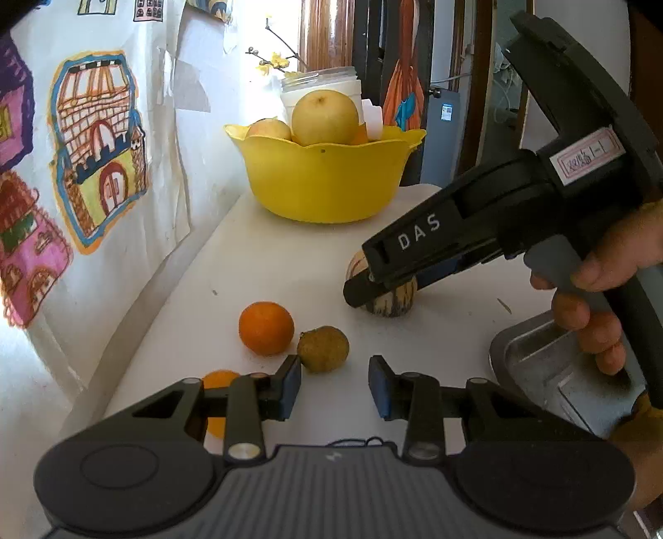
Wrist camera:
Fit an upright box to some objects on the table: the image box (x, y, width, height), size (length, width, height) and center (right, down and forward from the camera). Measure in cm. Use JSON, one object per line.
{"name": "brown round fruit", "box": [297, 326, 52, 47], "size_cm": [2.6, 1.5, 2.7], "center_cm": [-0.4, 4.6, 16.0]}
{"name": "orange fruit", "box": [239, 301, 55, 55], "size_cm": [3.1, 2.2, 2.4], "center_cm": [-3.7, 3.7, 17.2]}

